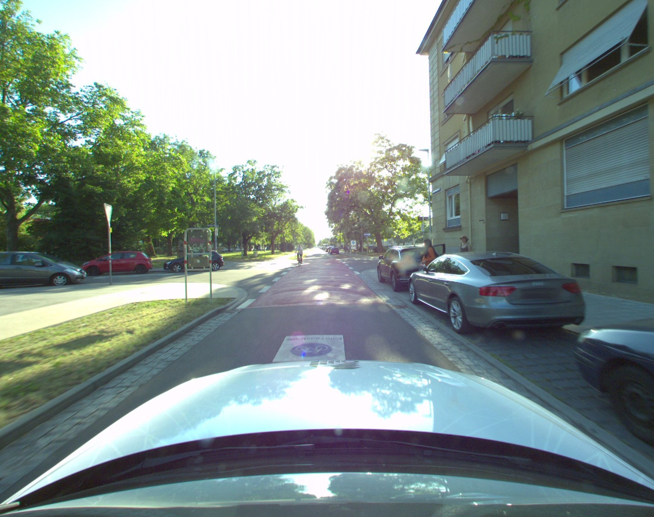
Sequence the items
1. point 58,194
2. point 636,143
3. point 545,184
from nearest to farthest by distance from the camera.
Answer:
1. point 636,143
2. point 545,184
3. point 58,194

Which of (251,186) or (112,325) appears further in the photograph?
(251,186)

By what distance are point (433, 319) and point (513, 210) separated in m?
9.50

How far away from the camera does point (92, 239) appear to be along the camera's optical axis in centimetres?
2427

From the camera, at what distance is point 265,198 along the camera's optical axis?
4070cm

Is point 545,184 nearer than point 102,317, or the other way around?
point 102,317

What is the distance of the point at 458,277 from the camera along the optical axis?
5190 mm

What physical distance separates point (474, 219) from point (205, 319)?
1243 centimetres

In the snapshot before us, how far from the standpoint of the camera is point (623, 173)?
724 centimetres

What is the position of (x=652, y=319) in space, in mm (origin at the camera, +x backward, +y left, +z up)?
(-2646, -2866, -525)

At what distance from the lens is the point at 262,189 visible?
1603 inches

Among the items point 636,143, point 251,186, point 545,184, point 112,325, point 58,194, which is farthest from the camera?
point 251,186

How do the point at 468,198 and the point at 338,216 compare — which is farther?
the point at 338,216

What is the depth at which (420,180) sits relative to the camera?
37.3 meters

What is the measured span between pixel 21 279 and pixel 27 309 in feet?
25.1

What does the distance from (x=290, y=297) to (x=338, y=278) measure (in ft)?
16.5

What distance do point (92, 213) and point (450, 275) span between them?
28.7m

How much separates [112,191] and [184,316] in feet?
76.5

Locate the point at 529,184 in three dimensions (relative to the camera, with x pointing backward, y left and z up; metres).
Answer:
(-10.28, -7.04, 2.51)

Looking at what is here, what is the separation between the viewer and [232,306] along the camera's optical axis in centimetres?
880

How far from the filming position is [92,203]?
24697mm

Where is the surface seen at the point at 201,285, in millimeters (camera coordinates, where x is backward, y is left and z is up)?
(-13365, 5472, -1157)

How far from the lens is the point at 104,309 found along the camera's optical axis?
25.9 feet
